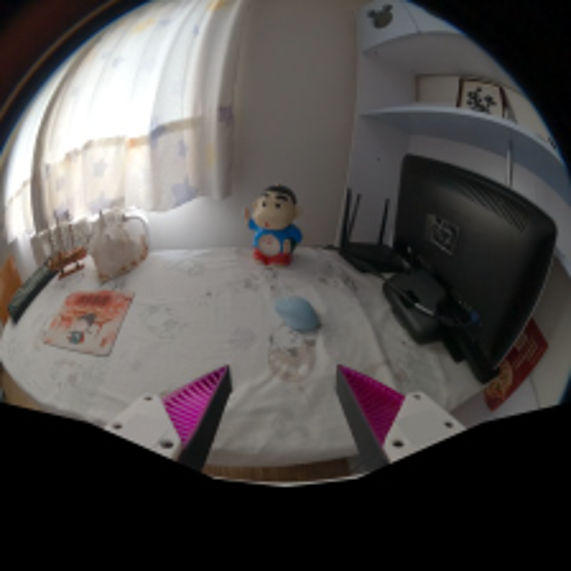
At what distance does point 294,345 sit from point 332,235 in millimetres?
683

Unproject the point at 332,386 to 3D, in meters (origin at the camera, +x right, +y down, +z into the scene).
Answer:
(0.076, 0.166, 0.332)

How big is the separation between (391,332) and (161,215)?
0.92 m

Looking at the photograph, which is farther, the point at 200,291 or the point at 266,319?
the point at 200,291

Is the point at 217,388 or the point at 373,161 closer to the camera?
the point at 217,388

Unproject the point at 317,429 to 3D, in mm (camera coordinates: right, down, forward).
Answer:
(45, 207, 268)

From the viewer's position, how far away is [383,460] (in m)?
0.05

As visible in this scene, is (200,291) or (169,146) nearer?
(200,291)

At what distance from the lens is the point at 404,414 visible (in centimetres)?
7.8

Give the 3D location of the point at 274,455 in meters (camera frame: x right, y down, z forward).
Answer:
(-0.016, 0.229, 0.234)

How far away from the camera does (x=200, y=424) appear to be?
0.08 m

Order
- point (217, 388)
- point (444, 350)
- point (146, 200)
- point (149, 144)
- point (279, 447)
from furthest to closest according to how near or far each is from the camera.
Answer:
point (146, 200) → point (149, 144) → point (444, 350) → point (279, 447) → point (217, 388)

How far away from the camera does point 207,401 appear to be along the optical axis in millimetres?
98

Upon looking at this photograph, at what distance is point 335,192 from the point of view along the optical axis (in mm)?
855

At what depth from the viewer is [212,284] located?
1.742 ft

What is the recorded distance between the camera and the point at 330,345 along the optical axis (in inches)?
16.01

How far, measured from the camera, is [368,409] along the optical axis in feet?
0.30

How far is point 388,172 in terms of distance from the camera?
78.5cm

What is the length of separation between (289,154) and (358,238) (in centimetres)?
46.9

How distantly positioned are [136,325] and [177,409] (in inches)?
15.58

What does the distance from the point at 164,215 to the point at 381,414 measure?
97.2cm

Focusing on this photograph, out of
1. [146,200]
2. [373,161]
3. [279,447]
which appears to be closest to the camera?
[279,447]

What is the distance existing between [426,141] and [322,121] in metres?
0.43
